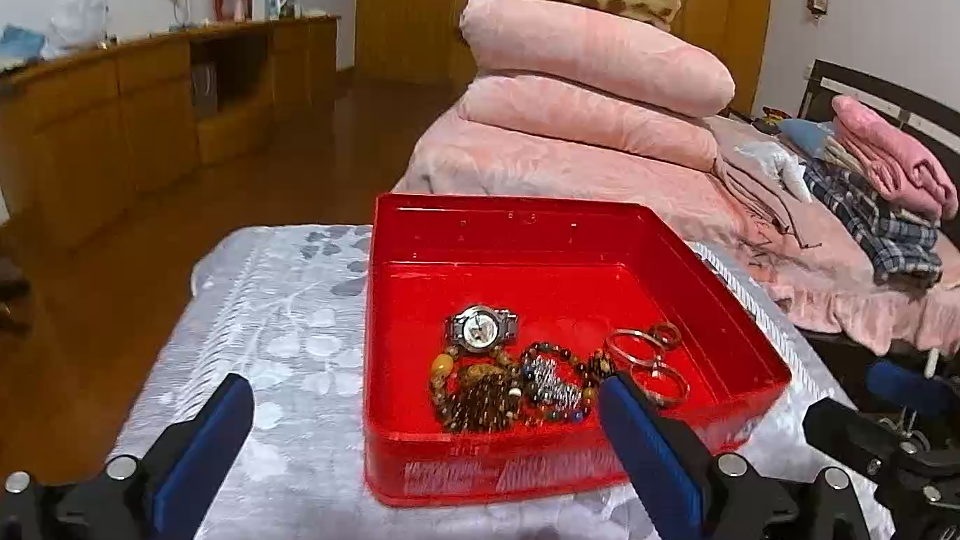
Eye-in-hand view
**Printed on a clear overhead transparency and flipped over, which side of the watch would the wooden dresser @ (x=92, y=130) show up on, right or left?**
right

**If the gripper always grabs whichever remaining object is closest to the camera, would it grab the wooden dresser later than the watch?**
yes

**Would the watch need a longer hook than the wooden dresser to pull it in to the camera?**
no

**Sweeping your eyes across the image from right to left, which do you reach first, the watch or the wooden dresser?**
the watch

**Ranking the objects by how close they appear to the image's bottom edge, closest first, does the wooden dresser rank above the watch?**
no

